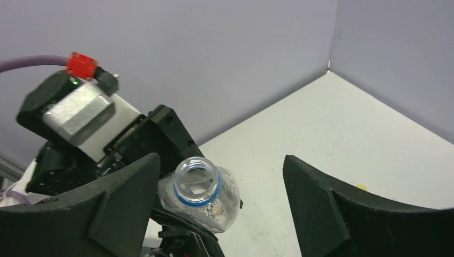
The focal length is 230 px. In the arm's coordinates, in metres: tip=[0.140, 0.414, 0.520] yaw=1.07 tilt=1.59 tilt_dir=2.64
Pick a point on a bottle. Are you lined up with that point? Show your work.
Bottle: pixel (201, 203)
Spot straight below the gripper: below the picture
Gap right in the picture ~ -0.019 m
Gap up in the picture ~ -0.020 m (measured parallel to the ground, though from here the point appears above the landing spot)
Picture right, in the arm's axes = (cos(yaw), sin(yaw)) = (cos(1.07), sin(1.07)) = (0.480, 0.877)
Picture up, in the arm's axes = (-sin(yaw), cos(yaw)) = (-0.877, 0.480)
Move = gap right * picture right + gap up * picture up = -0.019 * (0.480, 0.877) + (-0.020) * (-0.877, 0.480) = (0.008, -0.026) m
New position = tip + move = (0.140, 0.414) + (0.008, -0.026) = (0.148, 0.388) m
Distance to move = sqrt(0.008**2 + (-0.026)**2) = 0.027 m
Lined up (within 0.02 m)? 0.027 >= 0.02, so no
